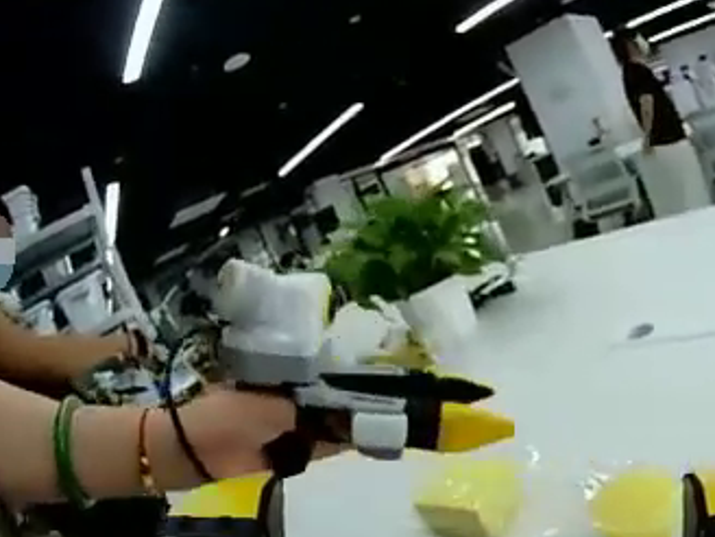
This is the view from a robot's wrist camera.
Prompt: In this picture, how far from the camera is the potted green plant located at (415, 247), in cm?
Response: 88.3

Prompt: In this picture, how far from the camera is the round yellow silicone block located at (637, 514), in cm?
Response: 24.0

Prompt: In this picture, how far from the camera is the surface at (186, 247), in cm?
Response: 568.2

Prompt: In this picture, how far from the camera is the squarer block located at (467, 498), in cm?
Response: 37.0

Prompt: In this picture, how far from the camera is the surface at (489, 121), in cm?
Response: 529.8

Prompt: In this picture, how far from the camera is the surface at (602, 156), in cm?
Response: 312.3

